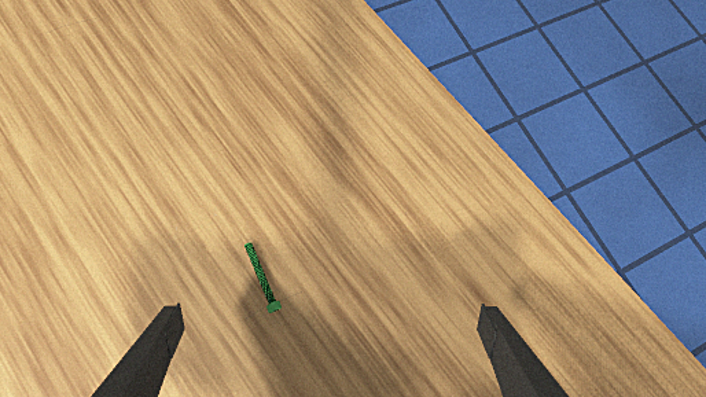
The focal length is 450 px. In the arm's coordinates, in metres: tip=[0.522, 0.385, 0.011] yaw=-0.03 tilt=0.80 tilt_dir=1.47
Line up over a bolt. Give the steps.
Bolt: pixel (263, 280)
Where the gripper would land if it went straight down: (324, 324)
Error right in the image ≈ -0.029 m
Error up in the image ≈ 0.018 m
Image right, in the arm's axes = (cos(yaw), sin(yaw)) = (cos(-0.03), sin(-0.03)) = (1.000, -0.030)
Image up, in the arm's axes = (-sin(yaw), cos(yaw)) = (0.030, 1.000)
Move = error right * image right + error up * image up = -0.029 * (1.000, -0.030) + 0.018 * (0.030, 1.000) = (-0.028, 0.019) m
Goal = tip + move = (0.522, 0.385) + (-0.028, 0.019) = (0.494, 0.404) m
Distance to move = sqrt((-0.028)^2 + 0.019^2) = 0.034 m
Lined up before the move (within 0.02 m)? 0.034 >= 0.02, so no
